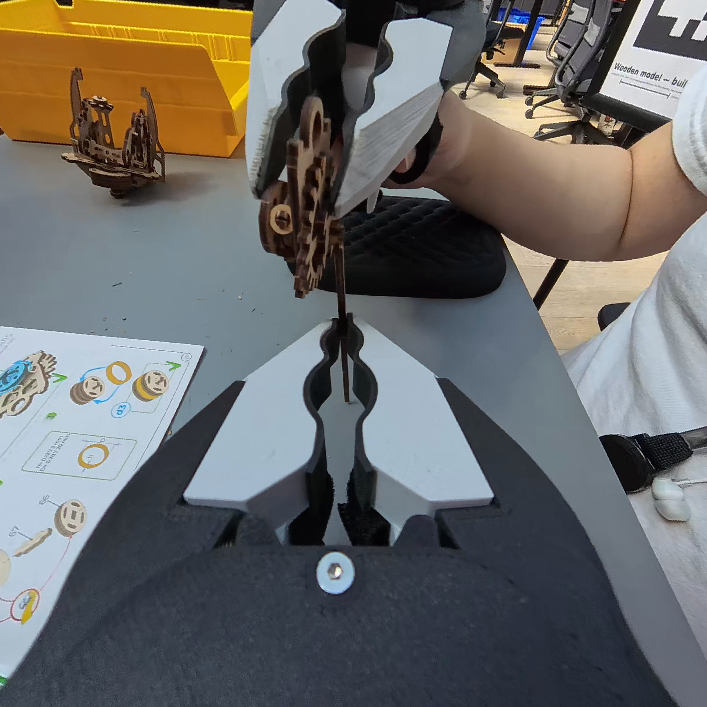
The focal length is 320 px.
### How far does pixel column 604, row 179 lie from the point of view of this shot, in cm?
27.0 cm

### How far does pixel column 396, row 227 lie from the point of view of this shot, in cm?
28.1 cm

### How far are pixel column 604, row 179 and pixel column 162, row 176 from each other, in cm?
41.3 cm

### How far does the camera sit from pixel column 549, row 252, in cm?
31.1 cm

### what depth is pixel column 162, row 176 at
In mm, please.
329 mm

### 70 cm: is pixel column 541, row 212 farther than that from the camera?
no

